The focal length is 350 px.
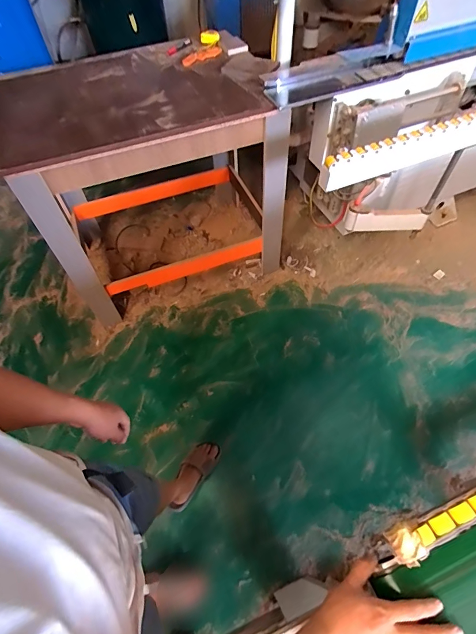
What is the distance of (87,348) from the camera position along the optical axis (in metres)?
1.692

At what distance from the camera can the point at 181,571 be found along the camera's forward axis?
3.986ft

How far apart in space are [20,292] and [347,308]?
176.7 centimetres

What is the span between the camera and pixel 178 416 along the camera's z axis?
150.0 centimetres

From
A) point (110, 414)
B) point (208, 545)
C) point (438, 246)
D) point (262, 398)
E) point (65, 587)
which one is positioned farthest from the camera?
point (438, 246)

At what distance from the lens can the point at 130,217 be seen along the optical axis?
212.7 cm

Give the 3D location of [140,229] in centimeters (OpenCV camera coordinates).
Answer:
(-58.4, -52.2, 212.7)

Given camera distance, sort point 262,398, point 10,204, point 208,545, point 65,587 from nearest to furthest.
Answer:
point 65,587 → point 208,545 → point 262,398 → point 10,204

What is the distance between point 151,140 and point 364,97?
79.2cm

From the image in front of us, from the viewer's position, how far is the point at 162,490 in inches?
45.55

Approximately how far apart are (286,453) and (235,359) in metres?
0.462

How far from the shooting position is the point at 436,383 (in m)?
1.518

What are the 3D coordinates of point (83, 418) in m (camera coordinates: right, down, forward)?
(-0.266, 0.176, 0.608)

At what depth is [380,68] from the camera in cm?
134.0

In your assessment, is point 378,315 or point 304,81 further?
point 378,315

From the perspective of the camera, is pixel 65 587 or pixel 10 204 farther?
pixel 10 204

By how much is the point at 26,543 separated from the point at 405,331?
1.693 m

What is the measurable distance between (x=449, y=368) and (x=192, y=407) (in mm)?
1143

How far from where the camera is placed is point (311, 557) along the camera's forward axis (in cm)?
119.7

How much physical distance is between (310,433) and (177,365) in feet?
2.165

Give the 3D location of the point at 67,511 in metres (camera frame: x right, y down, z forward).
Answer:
(-0.179, 0.206, 0.369)

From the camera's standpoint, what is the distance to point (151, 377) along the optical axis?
1.604 metres

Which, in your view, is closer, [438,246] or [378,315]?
[378,315]
